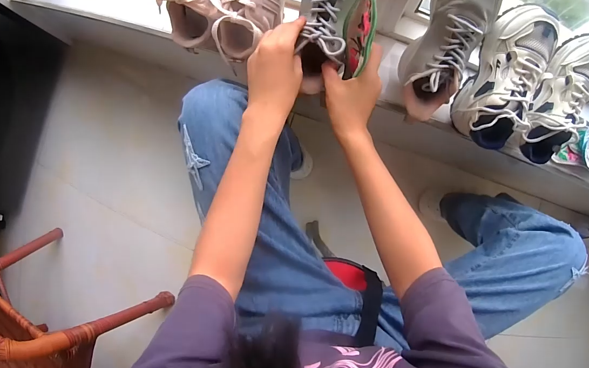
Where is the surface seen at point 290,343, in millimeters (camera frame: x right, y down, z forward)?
(-5, 154, 293)

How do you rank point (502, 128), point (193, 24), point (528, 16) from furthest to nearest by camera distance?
point (193, 24), point (502, 128), point (528, 16)

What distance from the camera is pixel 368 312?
1.483 feet

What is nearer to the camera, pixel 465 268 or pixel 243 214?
pixel 243 214

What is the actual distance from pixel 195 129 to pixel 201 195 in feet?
0.285

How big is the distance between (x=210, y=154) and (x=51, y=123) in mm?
866

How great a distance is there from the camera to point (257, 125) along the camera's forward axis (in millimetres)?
346

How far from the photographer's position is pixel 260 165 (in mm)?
357

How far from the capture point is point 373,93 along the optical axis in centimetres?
37.7

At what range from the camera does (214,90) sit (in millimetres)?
400

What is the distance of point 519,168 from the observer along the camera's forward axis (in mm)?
741

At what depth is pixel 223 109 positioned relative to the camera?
39.5cm

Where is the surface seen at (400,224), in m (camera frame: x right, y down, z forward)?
(0.118, 0.048, 0.357)

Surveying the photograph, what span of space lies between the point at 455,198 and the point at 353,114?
0.430 meters

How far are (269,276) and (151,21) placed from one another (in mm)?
489

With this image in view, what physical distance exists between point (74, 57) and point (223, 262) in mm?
946

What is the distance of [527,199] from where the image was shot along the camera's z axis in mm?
785

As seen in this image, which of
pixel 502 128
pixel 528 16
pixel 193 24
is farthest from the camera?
pixel 193 24

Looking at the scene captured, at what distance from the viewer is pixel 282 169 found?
0.492 meters

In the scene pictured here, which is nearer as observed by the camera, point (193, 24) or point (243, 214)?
point (243, 214)

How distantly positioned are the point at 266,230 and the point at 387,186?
0.173 metres

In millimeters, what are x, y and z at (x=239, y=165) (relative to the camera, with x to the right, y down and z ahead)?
(-58, -19, 347)

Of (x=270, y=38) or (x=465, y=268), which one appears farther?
(x=465, y=268)
